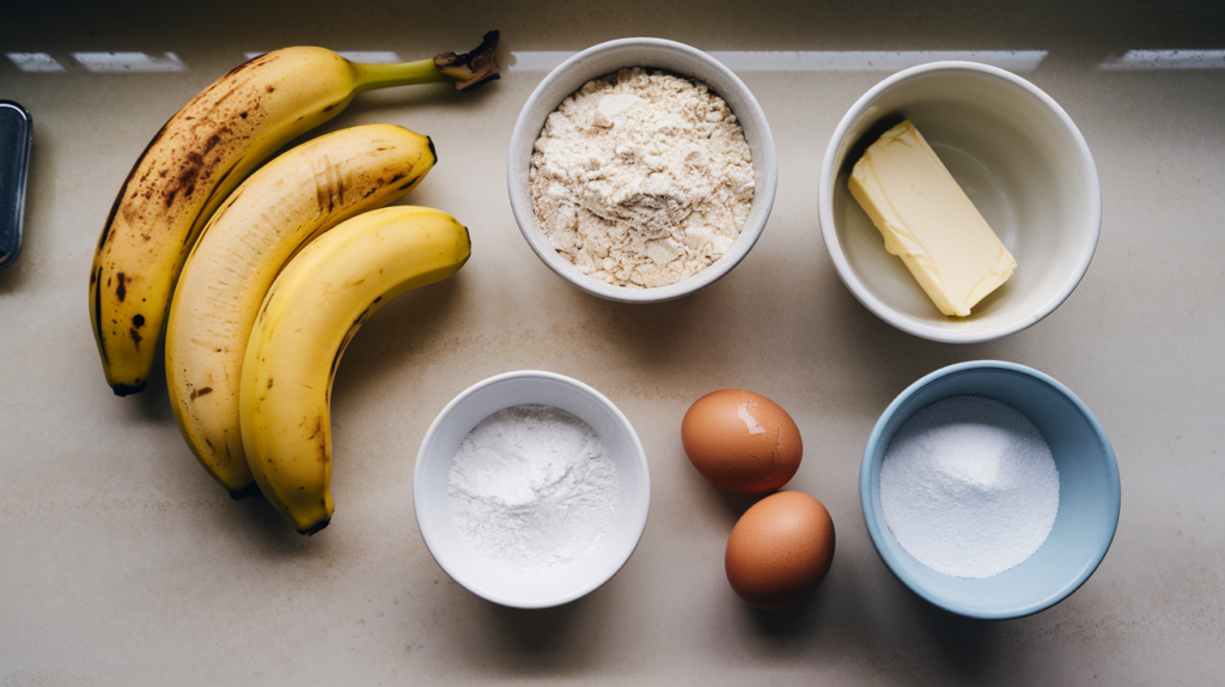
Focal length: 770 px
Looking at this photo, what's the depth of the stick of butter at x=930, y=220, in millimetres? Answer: 361 mm
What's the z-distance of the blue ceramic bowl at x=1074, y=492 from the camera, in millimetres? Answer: 352 mm
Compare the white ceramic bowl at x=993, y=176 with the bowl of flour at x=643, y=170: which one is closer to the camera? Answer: the bowl of flour
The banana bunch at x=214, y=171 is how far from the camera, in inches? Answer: 14.1 in
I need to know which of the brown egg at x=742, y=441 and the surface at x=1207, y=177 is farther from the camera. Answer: the surface at x=1207, y=177
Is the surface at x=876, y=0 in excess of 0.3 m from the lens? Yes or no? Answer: yes
